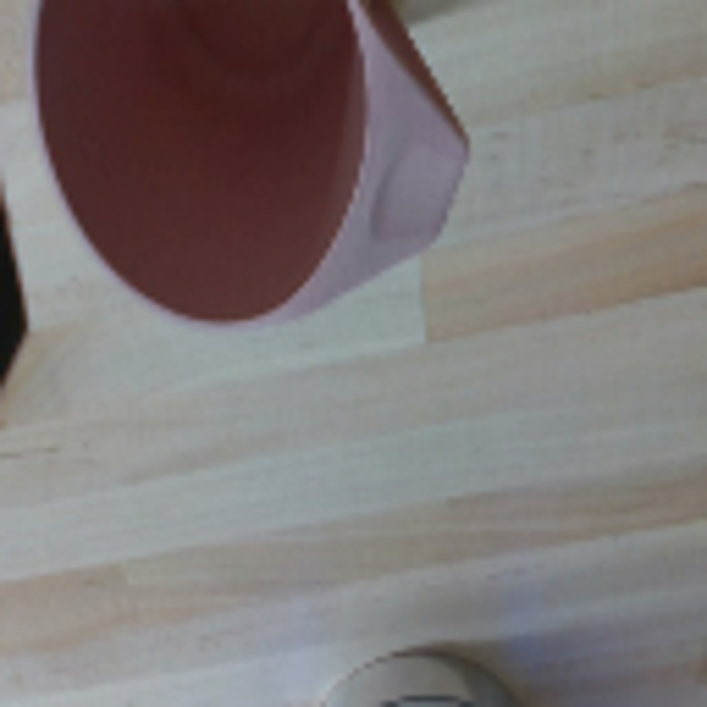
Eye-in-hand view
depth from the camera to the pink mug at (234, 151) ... 23 centimeters
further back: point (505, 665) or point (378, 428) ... point (505, 665)
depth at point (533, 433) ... 32 centimeters
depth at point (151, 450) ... 32 centimeters
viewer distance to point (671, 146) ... 26 centimeters
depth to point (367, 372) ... 30 centimeters
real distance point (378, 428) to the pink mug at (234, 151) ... 13 centimeters
